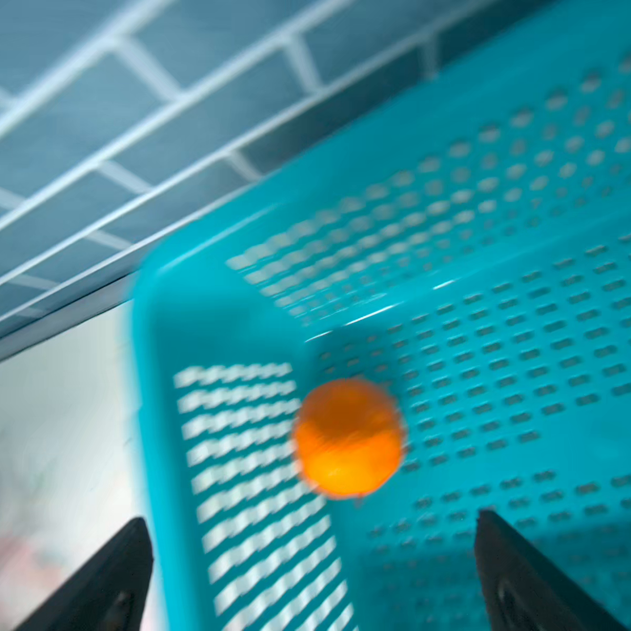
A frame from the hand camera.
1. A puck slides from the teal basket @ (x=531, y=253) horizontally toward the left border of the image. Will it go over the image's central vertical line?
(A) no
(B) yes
B
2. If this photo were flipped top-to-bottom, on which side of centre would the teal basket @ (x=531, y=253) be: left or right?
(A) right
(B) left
A
